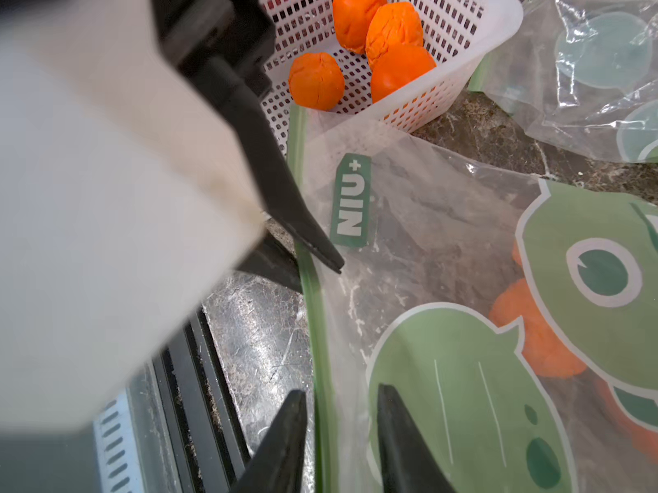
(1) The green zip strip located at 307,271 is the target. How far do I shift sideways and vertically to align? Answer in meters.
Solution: 0.017 metres to the left, 0.020 metres up
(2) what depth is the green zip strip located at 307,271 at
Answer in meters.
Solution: ~0.128 metres
